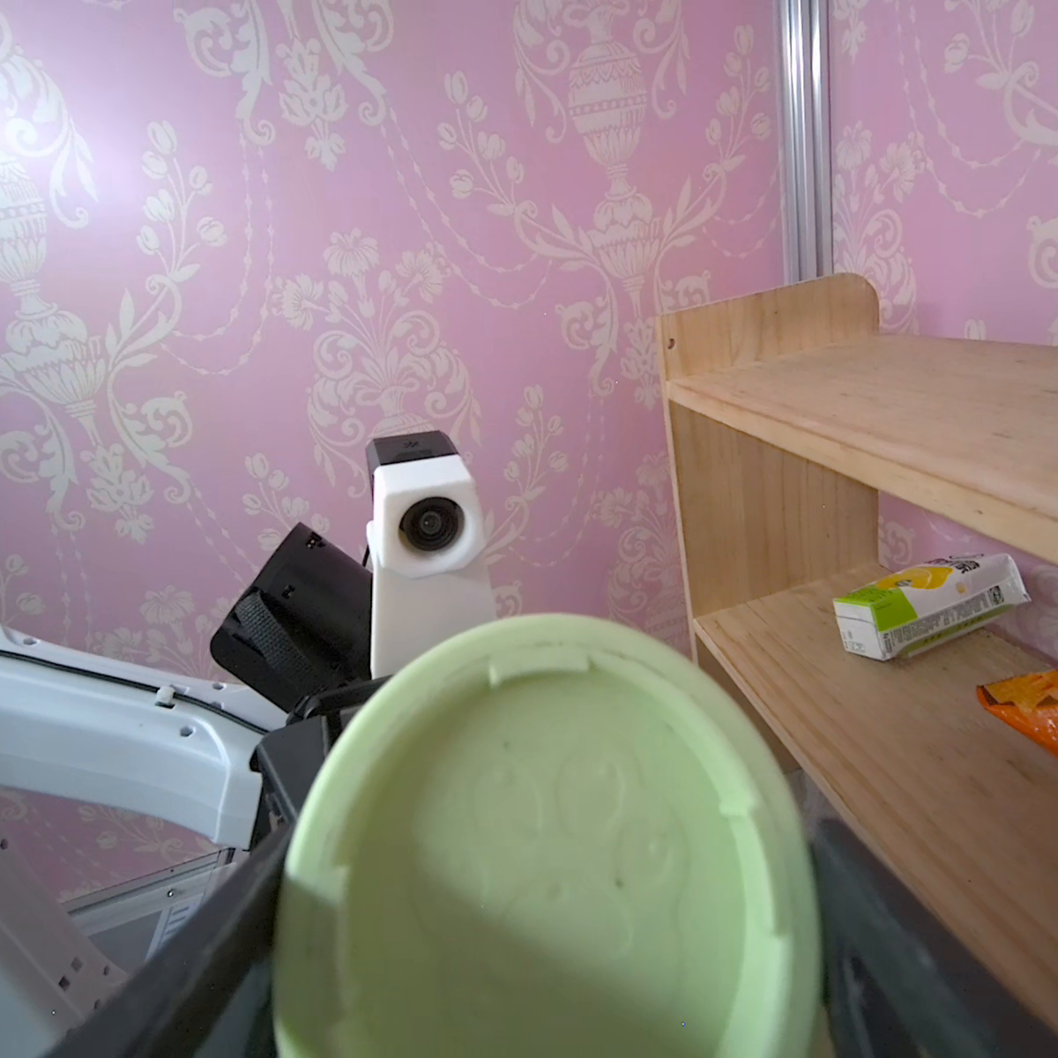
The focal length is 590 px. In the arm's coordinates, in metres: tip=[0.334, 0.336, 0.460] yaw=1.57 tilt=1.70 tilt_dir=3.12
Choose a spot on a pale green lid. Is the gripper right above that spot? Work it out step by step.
Pale green lid: at (629, 949)
Spot straight below the gripper: (553, 857)
Error right in the picture ≈ 0.011 m
Error up in the picture ≈ -0.015 m
Picture right, in the arm's axes = (cos(yaw), sin(yaw)) = (cos(1.57), sin(1.57)) = (0.001, 1.000)
Picture up, in the arm's axes = (-sin(yaw), cos(yaw)) = (-1.000, 0.001)
Move = error right × picture right + error up × picture up = 0.011 × (0.001, 1.000) + (-0.015) × (-1.000, 0.001) = (0.015, 0.011) m
Goal = tip + move = (0.334, 0.336) + (0.015, 0.011) = (0.349, 0.347) m
Length of the move = √(0.015² + 0.011²) = 0.019 m
Lined up (within 0.02 m)? 0.019 < 0.02, so yes
